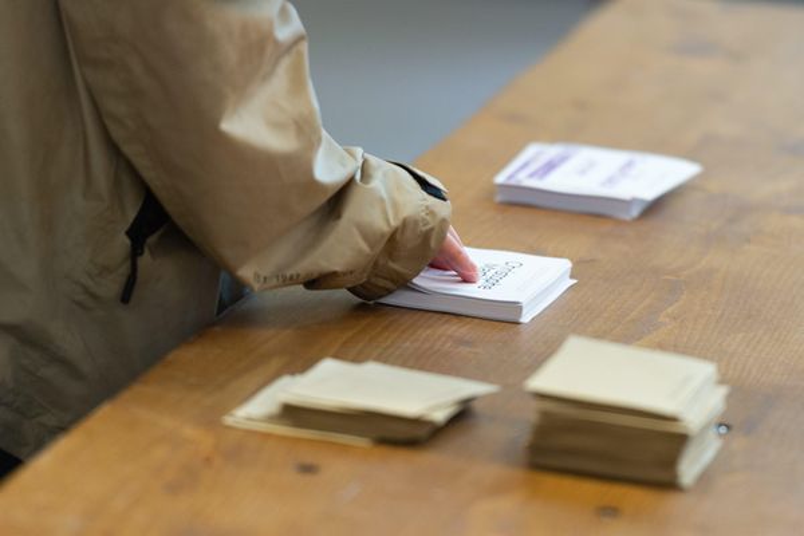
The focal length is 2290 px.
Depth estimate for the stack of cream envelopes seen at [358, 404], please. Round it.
55 inches

